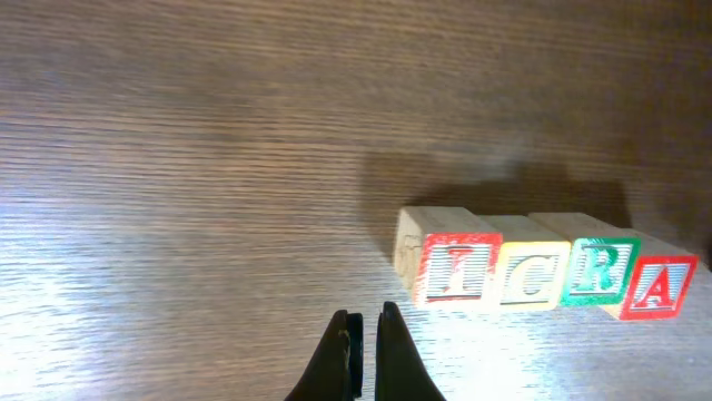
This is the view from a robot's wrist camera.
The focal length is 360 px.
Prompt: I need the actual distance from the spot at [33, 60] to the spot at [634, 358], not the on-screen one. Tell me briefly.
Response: Just about 307 mm.

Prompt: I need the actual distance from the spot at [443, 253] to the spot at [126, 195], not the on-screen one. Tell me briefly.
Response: Just about 118 mm.

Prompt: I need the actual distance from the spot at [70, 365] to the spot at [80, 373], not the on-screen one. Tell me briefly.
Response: Just about 5 mm.

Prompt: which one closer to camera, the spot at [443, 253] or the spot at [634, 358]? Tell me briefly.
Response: The spot at [443, 253], by the look of it.

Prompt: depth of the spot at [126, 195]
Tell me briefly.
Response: The camera is 133 mm from the spot at [126, 195].

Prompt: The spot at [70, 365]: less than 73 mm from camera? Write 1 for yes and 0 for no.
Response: 0

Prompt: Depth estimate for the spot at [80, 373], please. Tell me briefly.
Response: Depth: 151 mm.

